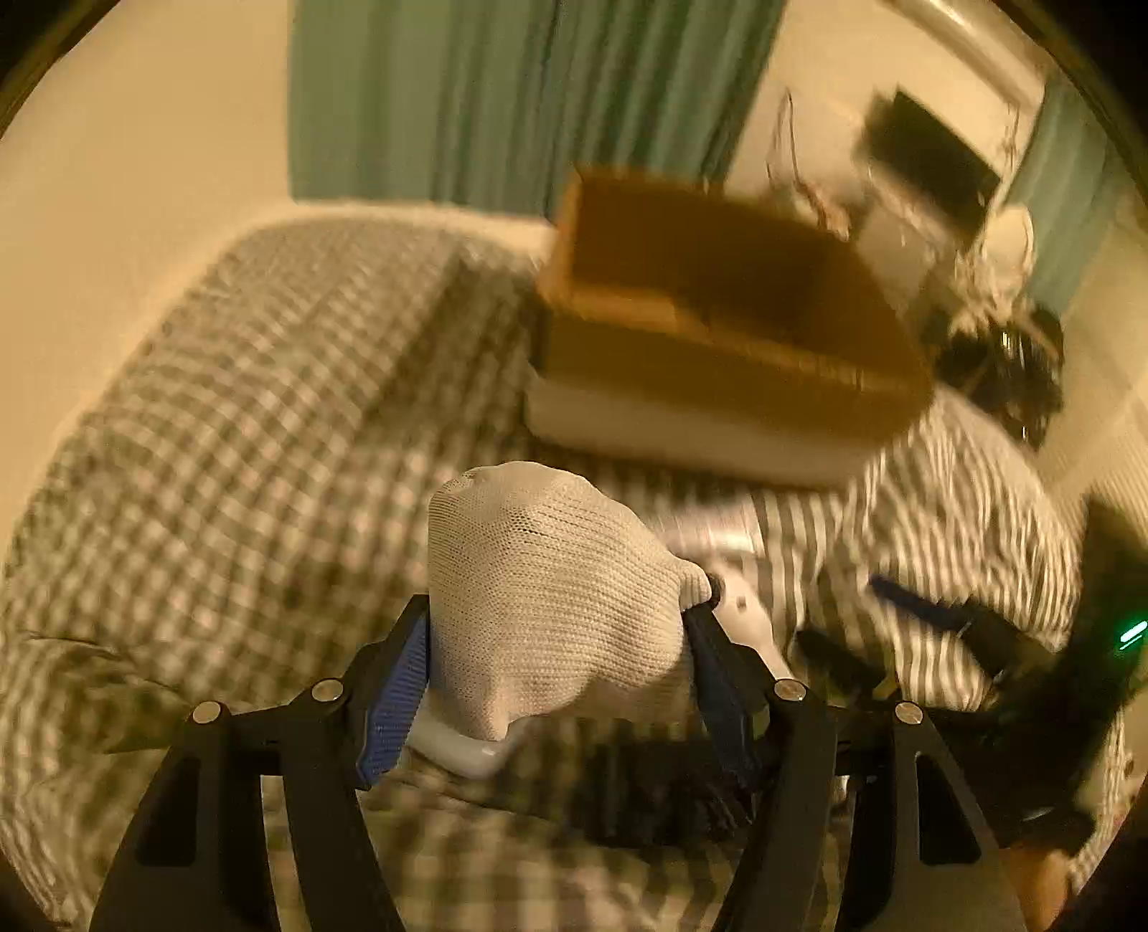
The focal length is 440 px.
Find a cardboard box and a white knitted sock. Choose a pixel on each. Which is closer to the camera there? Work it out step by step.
Cardboard box: at (787, 386), depth ≈ 17.8 cm
White knitted sock: at (556, 596), depth ≈ 9.8 cm
Compare the depths: 9.8 < 17.8
Closer to the camera: white knitted sock
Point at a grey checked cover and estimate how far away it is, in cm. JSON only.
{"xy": [224, 529], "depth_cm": 18.8}
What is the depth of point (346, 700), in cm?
7.0
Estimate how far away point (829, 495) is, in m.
0.261
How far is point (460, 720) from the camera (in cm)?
9.8
